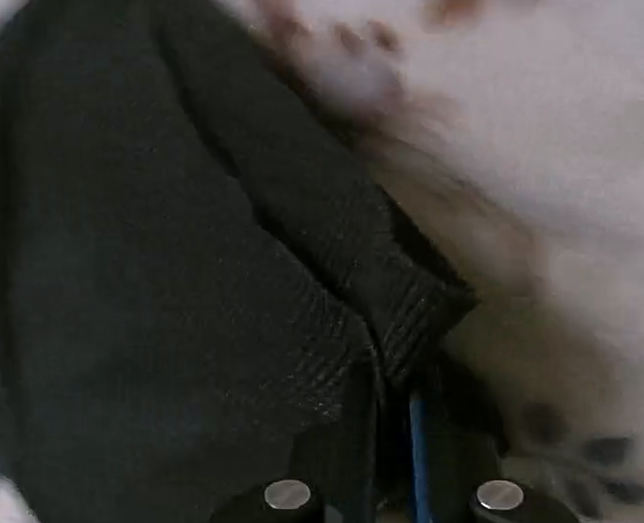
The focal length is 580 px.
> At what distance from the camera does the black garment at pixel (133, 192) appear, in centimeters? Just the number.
20.2
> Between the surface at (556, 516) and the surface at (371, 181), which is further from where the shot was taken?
surface at (371, 181)
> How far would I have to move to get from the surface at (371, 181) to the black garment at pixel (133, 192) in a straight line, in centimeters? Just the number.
9.3
